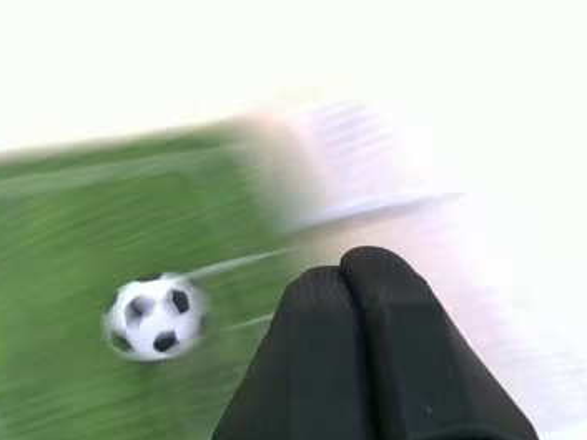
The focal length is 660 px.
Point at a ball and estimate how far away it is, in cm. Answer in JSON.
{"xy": [153, 319], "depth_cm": 18.4}
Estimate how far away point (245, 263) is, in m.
0.216
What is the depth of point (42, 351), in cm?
18.7
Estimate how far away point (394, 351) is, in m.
0.067
